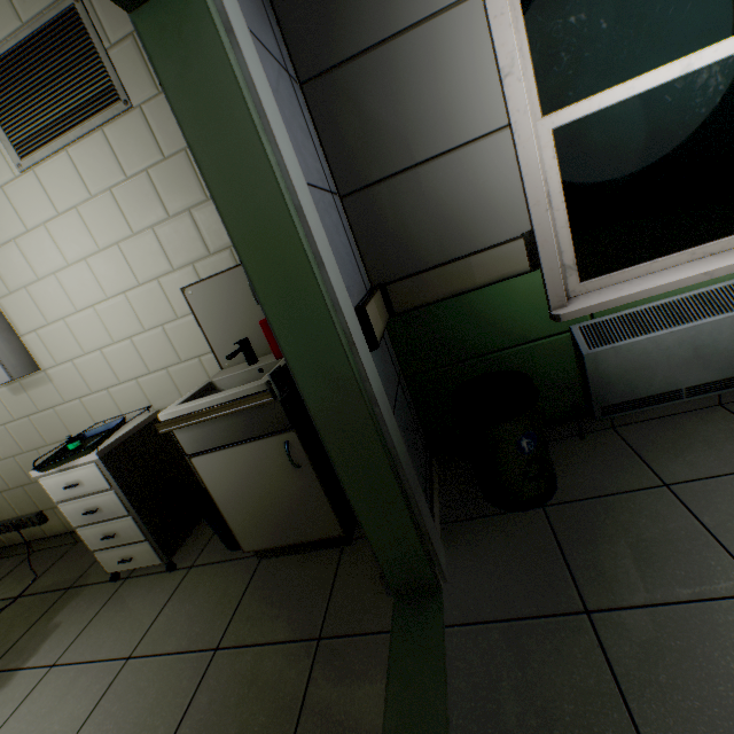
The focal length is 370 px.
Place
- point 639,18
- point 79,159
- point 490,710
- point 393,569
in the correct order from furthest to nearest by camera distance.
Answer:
point 79,159, point 639,18, point 393,569, point 490,710

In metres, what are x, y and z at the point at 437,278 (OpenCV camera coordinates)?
(0.35, -0.44, 1.83)

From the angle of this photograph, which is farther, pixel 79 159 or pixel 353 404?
pixel 79 159

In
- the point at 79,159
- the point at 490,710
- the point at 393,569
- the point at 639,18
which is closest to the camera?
the point at 490,710

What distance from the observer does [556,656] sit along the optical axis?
114 cm

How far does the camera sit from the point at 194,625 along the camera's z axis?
1.77m

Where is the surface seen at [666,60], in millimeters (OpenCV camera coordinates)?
(1300, -1330, 1591)

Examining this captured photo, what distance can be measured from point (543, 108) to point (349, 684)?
2515mm

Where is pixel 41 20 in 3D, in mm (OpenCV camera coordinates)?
(-1519, -1621, 1715)

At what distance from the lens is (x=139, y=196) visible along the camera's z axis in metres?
1.95

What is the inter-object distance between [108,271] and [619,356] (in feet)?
9.14

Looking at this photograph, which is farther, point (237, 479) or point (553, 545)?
point (237, 479)

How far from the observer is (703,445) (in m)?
1.68

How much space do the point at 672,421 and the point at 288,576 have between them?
2.12m

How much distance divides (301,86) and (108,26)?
0.94 metres

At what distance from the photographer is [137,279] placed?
2.12 meters

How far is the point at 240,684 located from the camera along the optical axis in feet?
4.66

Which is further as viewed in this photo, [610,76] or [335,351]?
[610,76]

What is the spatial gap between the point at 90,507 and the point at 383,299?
2027 mm

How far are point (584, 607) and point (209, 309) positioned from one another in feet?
7.17

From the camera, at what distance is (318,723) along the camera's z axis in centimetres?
121

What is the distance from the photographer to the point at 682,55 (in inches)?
62.1

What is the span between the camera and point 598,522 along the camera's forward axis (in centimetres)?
152
